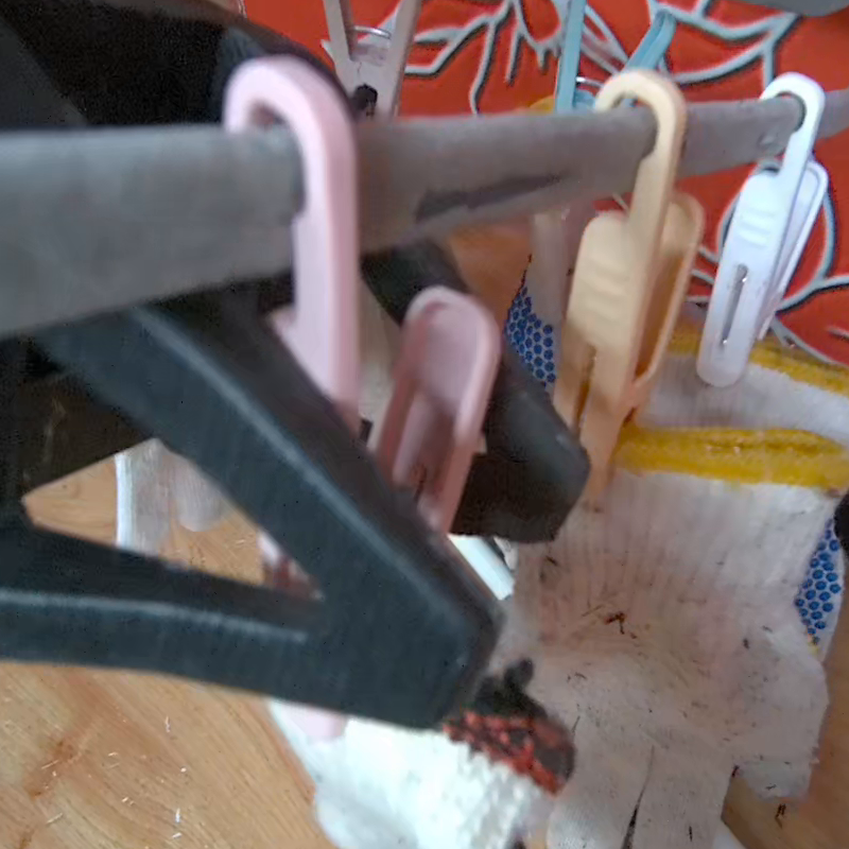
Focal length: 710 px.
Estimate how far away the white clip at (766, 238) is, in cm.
15.9
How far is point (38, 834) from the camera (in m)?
0.313
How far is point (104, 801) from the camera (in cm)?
32.1
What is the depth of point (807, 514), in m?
0.179
